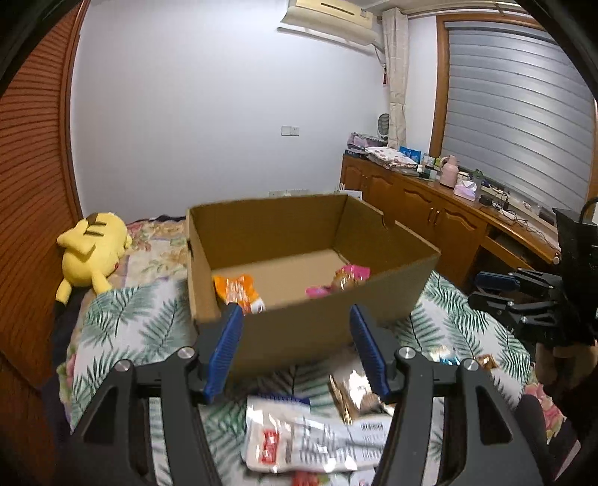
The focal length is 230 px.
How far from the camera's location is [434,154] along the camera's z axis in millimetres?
1624

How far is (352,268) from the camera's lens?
0.392m

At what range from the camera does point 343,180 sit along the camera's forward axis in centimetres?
228.7

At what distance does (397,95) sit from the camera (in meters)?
1.628

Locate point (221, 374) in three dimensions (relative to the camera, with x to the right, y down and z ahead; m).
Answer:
(-0.031, 0.050, 0.079)

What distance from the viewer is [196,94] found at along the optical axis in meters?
1.371

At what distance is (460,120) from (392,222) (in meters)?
1.851

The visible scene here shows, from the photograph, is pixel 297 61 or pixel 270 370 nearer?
pixel 270 370

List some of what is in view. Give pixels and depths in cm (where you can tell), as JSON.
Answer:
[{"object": "orange packet", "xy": [239, 294], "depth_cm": 33.4}, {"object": "white packet", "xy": [314, 443], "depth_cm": 15.5}, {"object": "cardboard box", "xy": [321, 322], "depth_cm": 21.5}, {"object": "pink packet", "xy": [338, 284]}]

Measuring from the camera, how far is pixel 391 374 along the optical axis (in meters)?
0.070

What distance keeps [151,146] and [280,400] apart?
6.341 feet

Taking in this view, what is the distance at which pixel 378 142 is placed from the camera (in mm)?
1927

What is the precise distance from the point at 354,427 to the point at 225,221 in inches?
13.58

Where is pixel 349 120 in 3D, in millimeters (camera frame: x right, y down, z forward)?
(518, -1290, 2015)

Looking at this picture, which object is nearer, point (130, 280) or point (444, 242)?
point (130, 280)

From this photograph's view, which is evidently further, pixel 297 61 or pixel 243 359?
pixel 297 61

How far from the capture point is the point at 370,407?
0.195 metres

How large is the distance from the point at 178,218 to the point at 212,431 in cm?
121.1
